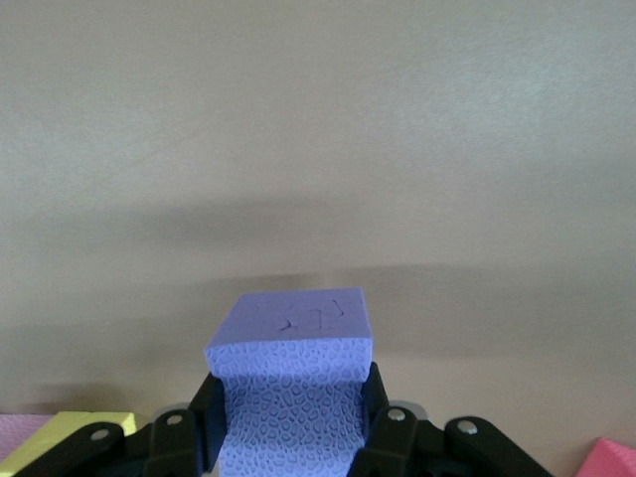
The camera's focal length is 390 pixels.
**Question:** Depth estimate for the point at (x=66, y=63), please. I need it in cm.
**Answer:** approx. 25 cm

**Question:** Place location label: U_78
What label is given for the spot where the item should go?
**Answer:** U_78

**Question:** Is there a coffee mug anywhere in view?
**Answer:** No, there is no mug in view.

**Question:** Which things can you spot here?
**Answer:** A black gripper, a bluish-purple block, a yellow piece, a light purple piece, a pink piece and a plain grey-beige surface.

**Question:** Along the viewing direction, how far away is the purple block at (x=292, y=383)? I need it in cm.
**Answer:** approx. 14 cm

**Question:** How far is the point at (x=471, y=392) to the purple block at (x=292, y=383)? I need it in cm.
**Answer:** approx. 19 cm

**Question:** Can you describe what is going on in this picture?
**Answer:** A black two-fingered gripper is holding a textured bluish-purple block above a plain grey-beige surface, with a few other colourful pieces at the lower edges.

**Question:** How much distance lies between the point at (x=308, y=252) and the point at (x=66, y=63), point to point? I need it in cm.
**Answer:** approx. 20 cm

